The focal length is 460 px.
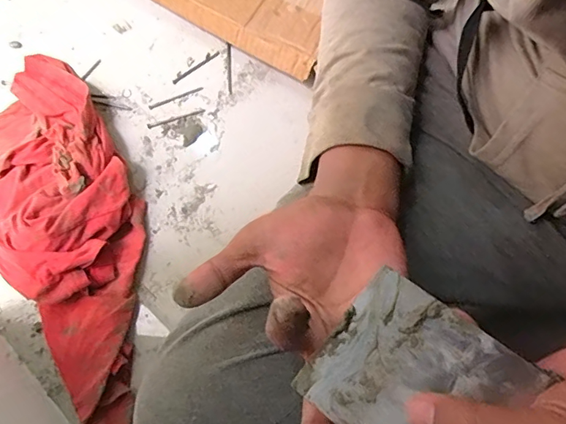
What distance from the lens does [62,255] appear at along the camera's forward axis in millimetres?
483

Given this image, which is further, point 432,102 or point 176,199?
point 176,199

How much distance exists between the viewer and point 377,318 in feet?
0.744

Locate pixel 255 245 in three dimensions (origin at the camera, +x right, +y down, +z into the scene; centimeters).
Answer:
(-1.6, 2.0, 27.3)

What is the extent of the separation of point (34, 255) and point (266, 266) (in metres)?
0.324

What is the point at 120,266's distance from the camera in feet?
1.687

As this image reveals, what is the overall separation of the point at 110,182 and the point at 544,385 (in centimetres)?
44.6

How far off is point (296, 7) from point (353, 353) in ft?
1.563

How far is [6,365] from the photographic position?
0.494 meters

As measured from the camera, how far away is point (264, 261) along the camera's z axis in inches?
10.73

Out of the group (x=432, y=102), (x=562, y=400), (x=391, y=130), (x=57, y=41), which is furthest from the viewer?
(x=57, y=41)

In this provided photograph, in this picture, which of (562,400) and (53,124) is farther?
(53,124)

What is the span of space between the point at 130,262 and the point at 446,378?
39.6 cm

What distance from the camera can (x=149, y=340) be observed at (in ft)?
1.664

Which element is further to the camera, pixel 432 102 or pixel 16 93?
pixel 16 93

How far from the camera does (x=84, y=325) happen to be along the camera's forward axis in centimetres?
49.3

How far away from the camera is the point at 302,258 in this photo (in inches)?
10.47

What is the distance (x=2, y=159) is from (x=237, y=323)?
395mm

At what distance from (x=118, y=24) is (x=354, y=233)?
51.6cm

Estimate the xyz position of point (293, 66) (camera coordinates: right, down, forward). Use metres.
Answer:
(0.012, -0.179, 0.563)

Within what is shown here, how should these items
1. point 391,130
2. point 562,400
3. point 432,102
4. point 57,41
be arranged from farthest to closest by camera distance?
1. point 57,41
2. point 432,102
3. point 391,130
4. point 562,400

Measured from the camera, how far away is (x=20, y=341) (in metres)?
0.512

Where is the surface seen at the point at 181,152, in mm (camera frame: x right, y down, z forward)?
(-127, -74, 573)
